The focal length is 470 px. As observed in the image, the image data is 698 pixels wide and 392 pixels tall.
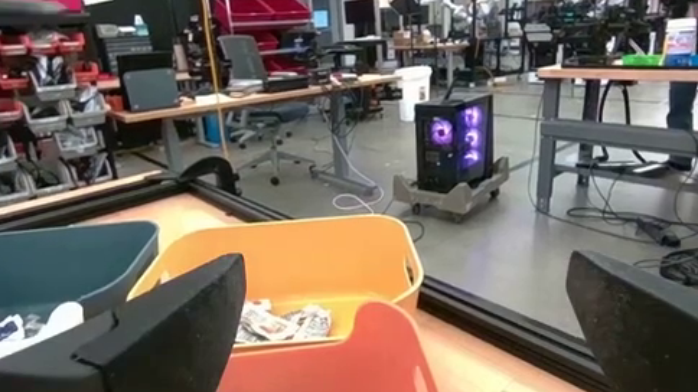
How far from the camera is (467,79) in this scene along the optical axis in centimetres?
433.7

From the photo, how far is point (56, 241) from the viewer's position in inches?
18.22

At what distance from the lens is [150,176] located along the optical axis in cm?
80.9

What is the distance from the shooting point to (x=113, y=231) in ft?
1.511

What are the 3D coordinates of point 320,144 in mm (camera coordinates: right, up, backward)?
(-228, 420, -3828)

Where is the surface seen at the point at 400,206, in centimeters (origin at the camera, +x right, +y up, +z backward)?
(27.6, -5.8, -250.3)

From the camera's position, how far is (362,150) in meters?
3.645

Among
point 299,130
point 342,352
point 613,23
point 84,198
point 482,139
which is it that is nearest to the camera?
point 342,352

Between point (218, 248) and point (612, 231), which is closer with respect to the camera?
point (218, 248)

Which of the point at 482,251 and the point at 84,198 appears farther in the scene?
the point at 482,251

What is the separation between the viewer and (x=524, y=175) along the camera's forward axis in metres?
2.821

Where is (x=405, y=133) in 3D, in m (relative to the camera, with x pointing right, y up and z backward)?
(0.493, 0.540, -4.001)

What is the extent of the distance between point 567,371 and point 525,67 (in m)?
4.425

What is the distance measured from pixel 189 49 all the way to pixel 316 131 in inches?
49.38

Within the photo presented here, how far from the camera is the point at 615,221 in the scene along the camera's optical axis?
6.946 ft

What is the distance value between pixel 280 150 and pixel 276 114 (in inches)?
13.19

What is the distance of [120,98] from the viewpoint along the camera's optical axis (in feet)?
7.034

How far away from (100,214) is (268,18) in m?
2.973

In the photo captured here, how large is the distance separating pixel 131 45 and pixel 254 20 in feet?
2.768

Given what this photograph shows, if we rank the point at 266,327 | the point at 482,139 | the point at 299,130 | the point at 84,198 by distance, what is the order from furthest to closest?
the point at 299,130
the point at 482,139
the point at 84,198
the point at 266,327

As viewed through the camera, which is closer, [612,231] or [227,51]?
[612,231]

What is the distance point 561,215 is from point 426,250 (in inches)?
29.04

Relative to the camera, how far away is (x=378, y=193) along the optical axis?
2.759m
